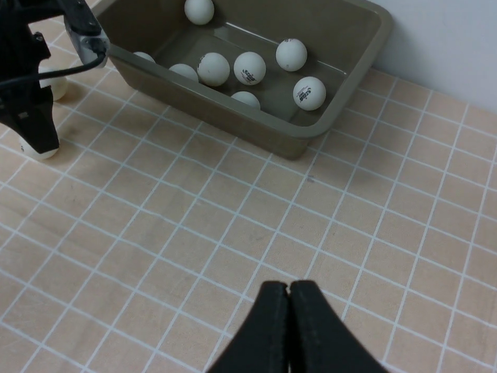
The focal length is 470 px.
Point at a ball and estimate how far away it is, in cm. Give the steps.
Location: (310, 87)
Edge pixels: (309, 76), (309, 110)
Apparent span = 110 - 76 = 34 px
Actual span ≈ 3.9 cm
Depth = focal length * actual span / apparent span = 470 * 3.9 / 34 = 53.9 cm
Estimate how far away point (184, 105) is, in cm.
55.7
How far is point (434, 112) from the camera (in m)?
0.601
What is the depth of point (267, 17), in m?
0.633
